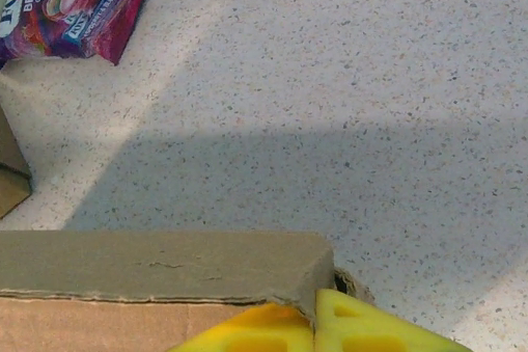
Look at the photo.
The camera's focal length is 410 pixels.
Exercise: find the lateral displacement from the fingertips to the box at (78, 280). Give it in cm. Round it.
6 cm to the left
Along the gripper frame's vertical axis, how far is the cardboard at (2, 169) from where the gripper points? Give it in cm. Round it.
8 cm down
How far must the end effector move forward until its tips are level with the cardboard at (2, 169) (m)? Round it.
0.22 m
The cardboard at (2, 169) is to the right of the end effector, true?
no
